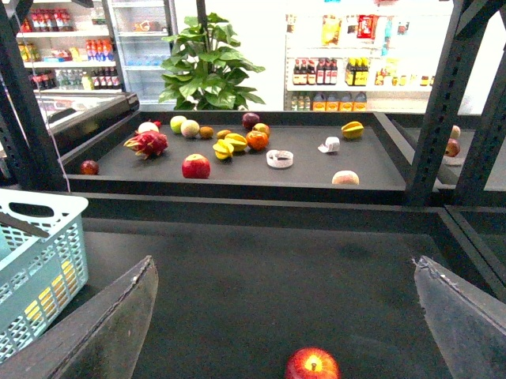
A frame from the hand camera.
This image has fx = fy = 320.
**Robot self-check: advance 25 centimetres in gripper direction; still short of the red apple at 312,365? (yes/no)**
no

**How far do I shift left or right to line up with the red apple at 312,365 (centimetres)? No need to be exact. Don't use digits.**
right by seven centimetres

